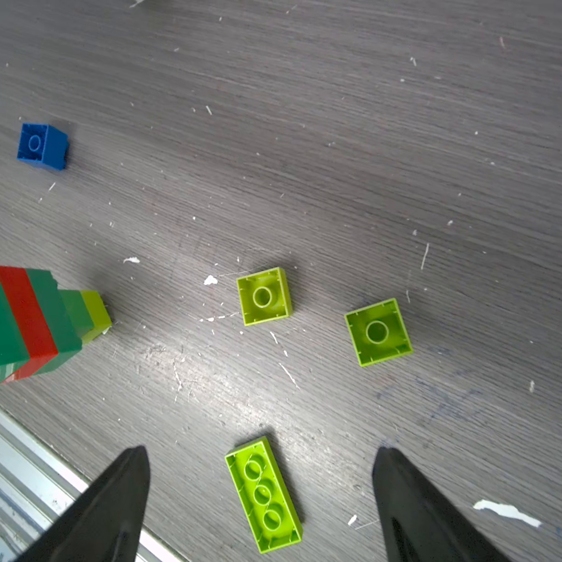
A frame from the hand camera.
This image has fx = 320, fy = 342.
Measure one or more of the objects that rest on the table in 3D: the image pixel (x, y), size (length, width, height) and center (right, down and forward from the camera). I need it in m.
lime green toy brick: [378, 333], [0.032, 0.032, 0.023], [0.062, 0.030, 0.204] m
lime green toy brick: [264, 296], [0.034, 0.032, 0.024], [-0.009, 0.010, 0.222] m

